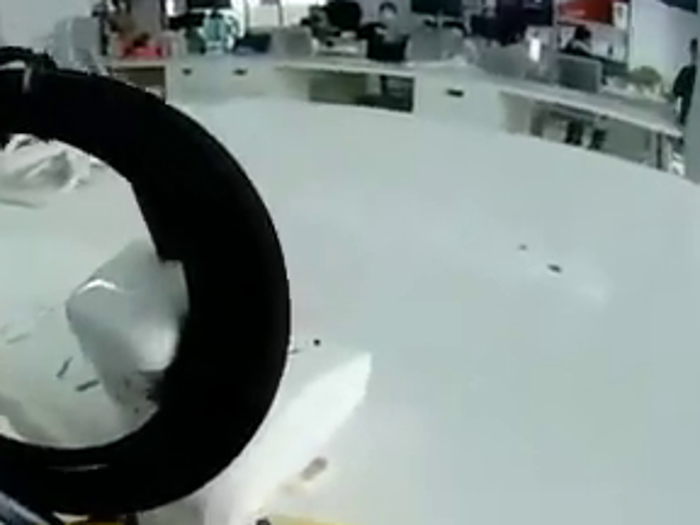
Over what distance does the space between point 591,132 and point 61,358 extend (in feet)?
11.782

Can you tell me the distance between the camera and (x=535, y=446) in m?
0.179

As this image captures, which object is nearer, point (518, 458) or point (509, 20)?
point (518, 458)

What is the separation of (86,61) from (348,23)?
9.375 ft

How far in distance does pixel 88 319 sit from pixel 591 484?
0.574 ft

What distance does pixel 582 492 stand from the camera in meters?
0.158

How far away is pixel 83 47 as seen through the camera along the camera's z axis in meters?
3.008

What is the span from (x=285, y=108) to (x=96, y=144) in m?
0.873

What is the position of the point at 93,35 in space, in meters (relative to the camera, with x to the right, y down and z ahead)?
(-1.699, -1.667, 3.042)

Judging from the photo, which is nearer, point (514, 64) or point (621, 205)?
point (621, 205)

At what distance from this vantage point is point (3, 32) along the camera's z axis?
310.3cm

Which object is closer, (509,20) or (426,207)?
(426,207)

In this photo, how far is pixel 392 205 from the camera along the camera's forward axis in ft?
1.354

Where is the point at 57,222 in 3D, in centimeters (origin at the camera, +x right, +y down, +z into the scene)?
(-22.0, -3.4, 34.2)

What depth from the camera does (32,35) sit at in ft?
10.881

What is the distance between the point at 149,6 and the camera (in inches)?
170.27

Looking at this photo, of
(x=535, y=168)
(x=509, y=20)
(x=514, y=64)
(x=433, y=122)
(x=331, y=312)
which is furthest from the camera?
(x=509, y=20)

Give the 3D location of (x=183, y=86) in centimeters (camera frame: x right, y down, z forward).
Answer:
(-86.1, -97.9, 257.6)

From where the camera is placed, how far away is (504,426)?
18.8cm

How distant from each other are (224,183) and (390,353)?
0.531ft

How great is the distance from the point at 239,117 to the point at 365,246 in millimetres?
538

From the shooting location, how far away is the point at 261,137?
0.648m

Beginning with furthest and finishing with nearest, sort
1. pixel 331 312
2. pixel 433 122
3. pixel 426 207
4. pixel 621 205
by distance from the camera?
pixel 433 122
pixel 621 205
pixel 426 207
pixel 331 312
